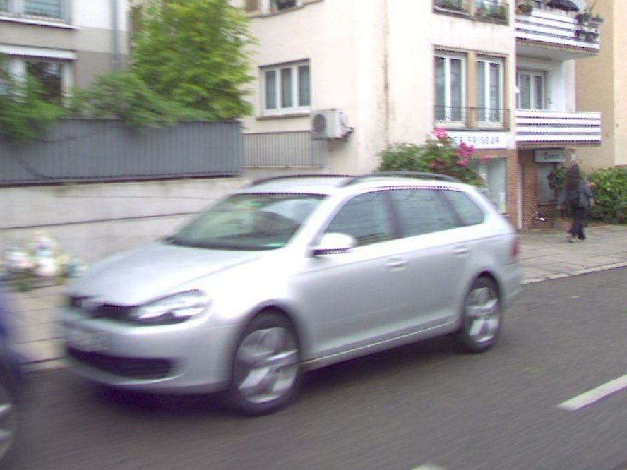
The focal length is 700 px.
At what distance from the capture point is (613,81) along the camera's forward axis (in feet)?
89.6

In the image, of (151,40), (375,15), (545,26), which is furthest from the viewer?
(545,26)

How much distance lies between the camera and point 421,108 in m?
17.5

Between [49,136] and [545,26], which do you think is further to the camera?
[545,26]

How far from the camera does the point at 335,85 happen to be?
700 inches

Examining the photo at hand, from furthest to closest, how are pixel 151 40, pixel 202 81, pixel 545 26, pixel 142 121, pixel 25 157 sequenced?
pixel 545 26 > pixel 151 40 > pixel 202 81 > pixel 142 121 > pixel 25 157

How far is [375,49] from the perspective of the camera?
57.8 feet

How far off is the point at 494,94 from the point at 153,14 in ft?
34.4

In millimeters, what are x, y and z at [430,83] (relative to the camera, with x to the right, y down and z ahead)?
(2694, -3488, 17342)

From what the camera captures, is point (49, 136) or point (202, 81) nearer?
point (49, 136)

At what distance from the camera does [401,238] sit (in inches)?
223

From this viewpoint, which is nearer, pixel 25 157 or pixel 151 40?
pixel 25 157

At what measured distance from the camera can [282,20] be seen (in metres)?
18.7

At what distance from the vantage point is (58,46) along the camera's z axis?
12.2 m

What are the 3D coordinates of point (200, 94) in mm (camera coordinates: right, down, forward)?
(-1873, -2264, 11572)

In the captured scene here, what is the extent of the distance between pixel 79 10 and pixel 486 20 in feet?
35.9

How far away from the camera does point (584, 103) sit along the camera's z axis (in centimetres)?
2811

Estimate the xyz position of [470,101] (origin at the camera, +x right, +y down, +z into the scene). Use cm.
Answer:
(387, -329, 1876)

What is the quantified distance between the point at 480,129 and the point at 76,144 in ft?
40.4

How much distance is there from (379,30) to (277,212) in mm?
12100

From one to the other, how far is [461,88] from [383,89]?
2.26 meters

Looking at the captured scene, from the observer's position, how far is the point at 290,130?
1839cm

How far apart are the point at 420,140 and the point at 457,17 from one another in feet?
10.3
